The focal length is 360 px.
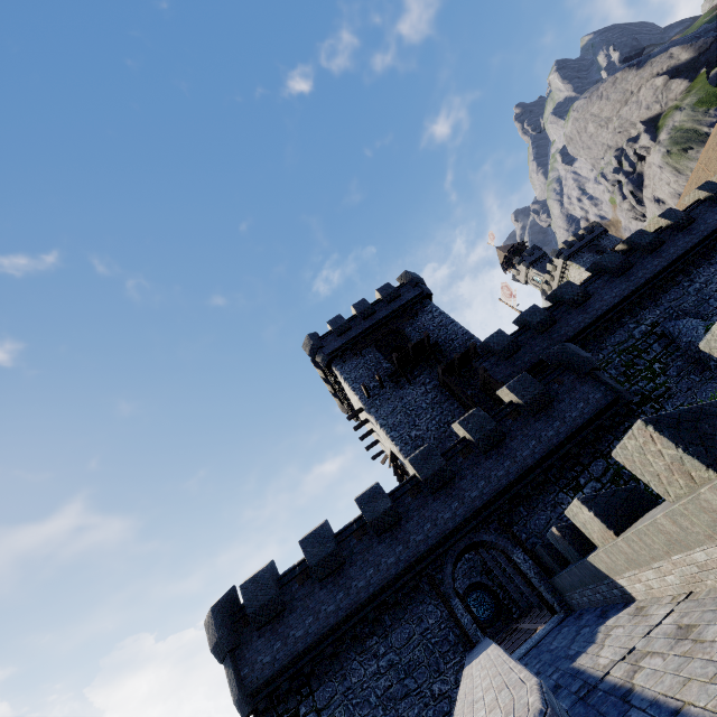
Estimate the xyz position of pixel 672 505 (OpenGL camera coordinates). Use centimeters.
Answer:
(455, -213, -519)

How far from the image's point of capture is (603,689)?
5.17 meters

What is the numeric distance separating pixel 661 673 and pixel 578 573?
649 cm

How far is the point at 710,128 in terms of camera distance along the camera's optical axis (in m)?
65.8

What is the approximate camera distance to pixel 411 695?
12.7 meters

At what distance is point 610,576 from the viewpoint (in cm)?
824

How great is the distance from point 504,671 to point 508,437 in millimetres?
13687

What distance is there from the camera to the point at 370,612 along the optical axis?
46.4 ft

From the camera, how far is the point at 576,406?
16.7 metres

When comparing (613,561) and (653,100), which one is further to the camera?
(653,100)

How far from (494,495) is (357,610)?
23.7ft

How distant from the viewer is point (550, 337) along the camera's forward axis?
877 inches

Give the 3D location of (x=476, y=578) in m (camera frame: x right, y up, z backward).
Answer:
(9.55, -17.78, -28.95)

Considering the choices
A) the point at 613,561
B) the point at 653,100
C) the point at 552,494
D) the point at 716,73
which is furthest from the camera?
the point at 653,100

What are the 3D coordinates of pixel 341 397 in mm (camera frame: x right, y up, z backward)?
(-1594, -3548, -32906)

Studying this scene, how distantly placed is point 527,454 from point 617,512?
28.0 feet

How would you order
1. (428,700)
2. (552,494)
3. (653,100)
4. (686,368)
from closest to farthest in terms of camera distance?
(428,700) → (552,494) → (686,368) → (653,100)

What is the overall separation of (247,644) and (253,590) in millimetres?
1874

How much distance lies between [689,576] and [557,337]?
18.6 meters

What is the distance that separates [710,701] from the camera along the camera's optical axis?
323cm

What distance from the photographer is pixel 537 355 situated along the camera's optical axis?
21.8 meters

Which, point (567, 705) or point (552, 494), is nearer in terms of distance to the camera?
point (567, 705)

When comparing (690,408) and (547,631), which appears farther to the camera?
(547,631)
